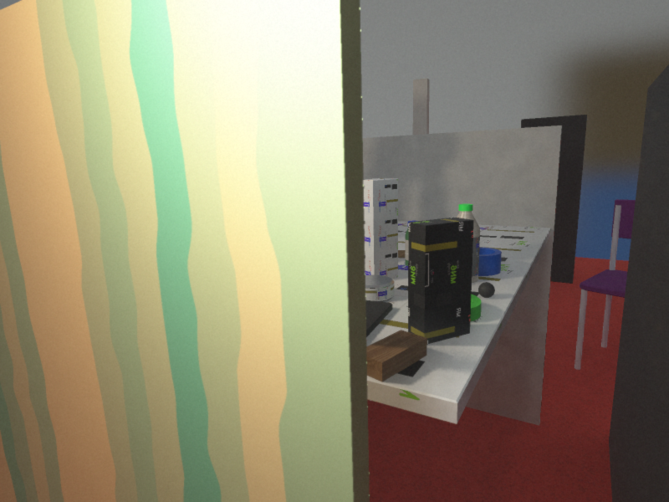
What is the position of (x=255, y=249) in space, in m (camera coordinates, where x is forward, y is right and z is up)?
(0.238, -0.044, 0.001)

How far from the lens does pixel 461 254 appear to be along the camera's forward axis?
0.634 meters

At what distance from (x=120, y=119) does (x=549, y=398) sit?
217.1 centimetres

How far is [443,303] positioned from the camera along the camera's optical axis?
2.084ft

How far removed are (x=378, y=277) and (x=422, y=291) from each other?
0.261 metres

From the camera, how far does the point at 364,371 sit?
0.237m

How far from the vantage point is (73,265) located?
0.340 m

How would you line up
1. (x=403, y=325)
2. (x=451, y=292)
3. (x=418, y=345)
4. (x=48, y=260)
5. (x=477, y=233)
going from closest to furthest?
(x=48, y=260) < (x=418, y=345) < (x=451, y=292) < (x=403, y=325) < (x=477, y=233)

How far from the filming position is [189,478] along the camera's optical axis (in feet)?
1.034

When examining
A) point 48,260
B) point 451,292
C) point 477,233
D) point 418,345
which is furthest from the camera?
point 477,233

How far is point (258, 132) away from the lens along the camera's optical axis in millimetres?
221

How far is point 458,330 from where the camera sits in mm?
658

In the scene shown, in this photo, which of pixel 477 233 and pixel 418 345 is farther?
pixel 477 233

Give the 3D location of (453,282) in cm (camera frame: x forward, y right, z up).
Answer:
(63.7, 17.8, -4.7)

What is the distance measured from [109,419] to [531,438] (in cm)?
175.4

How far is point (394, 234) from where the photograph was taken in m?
0.973

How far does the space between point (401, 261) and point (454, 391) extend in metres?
0.667

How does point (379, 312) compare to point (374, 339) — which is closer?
point (374, 339)

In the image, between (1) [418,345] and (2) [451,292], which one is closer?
(1) [418,345]

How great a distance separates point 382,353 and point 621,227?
231.8cm

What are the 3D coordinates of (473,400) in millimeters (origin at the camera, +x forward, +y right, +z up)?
(1897, 620, -665)

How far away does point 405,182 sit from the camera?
1863 millimetres

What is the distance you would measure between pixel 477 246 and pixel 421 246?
370 mm
